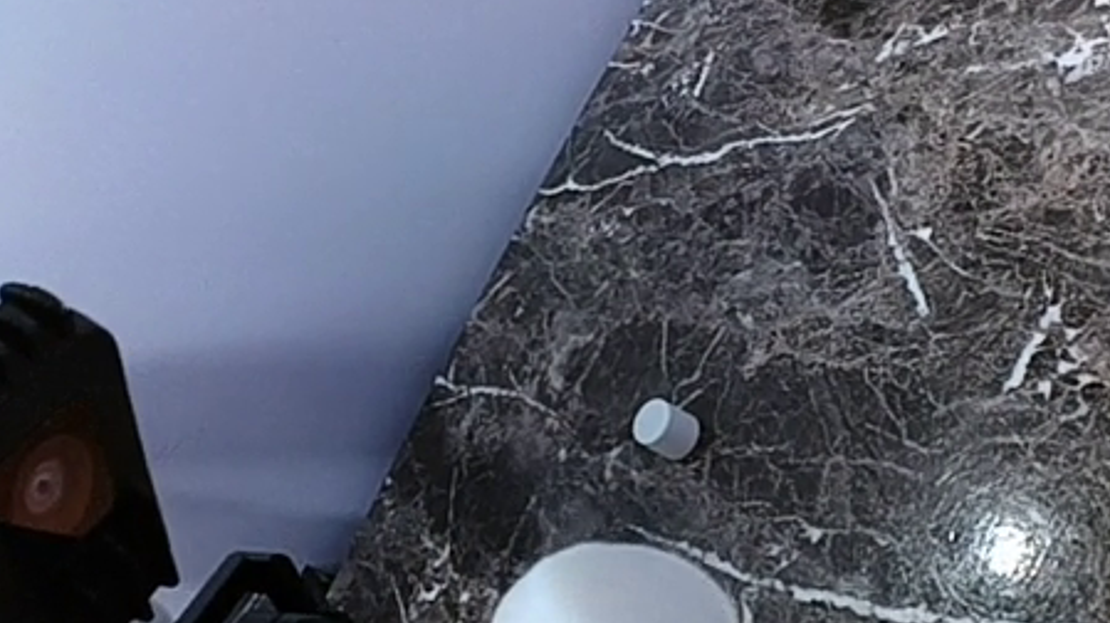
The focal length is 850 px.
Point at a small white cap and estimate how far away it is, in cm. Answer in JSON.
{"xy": [661, 428], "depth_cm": 39.3}
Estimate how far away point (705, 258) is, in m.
0.453
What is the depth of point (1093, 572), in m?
0.236
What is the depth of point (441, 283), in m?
0.664
